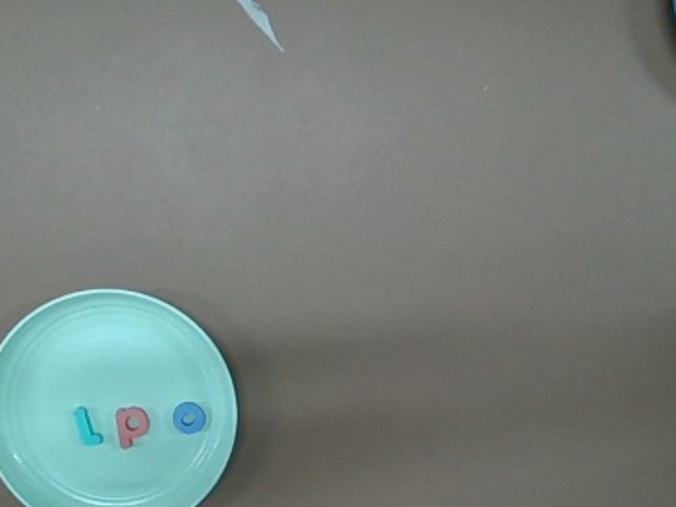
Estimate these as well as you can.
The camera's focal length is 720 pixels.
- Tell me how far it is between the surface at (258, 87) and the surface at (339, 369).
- Approximately 0.231 meters.
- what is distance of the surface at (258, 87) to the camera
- 0.557 meters or so.
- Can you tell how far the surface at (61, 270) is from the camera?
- Roughly 0.541 meters.
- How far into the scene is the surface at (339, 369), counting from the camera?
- About 0.577 meters from the camera.
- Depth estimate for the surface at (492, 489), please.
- The depth is 0.601 meters.
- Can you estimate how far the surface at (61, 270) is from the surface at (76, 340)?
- Around 0.056 meters.
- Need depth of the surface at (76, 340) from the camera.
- Approximately 0.539 meters.
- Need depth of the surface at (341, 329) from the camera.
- It's about 0.576 meters away.
